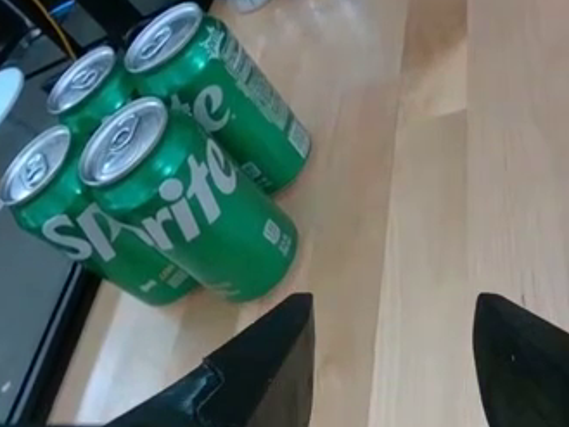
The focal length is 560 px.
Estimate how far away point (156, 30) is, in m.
0.324
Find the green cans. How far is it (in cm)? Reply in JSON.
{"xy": [159, 151], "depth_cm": 26.3}
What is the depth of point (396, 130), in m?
0.359
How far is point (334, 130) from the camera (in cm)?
39.0
